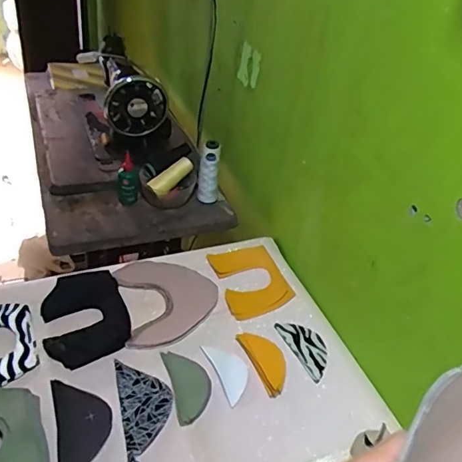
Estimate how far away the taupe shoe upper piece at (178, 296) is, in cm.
82.1
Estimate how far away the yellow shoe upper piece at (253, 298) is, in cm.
87.4
